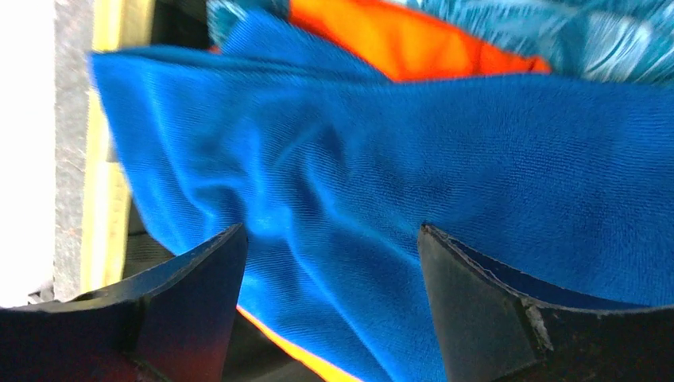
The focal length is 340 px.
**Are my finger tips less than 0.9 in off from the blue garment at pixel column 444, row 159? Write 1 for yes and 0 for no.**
0

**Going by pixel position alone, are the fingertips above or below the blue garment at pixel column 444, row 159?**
below

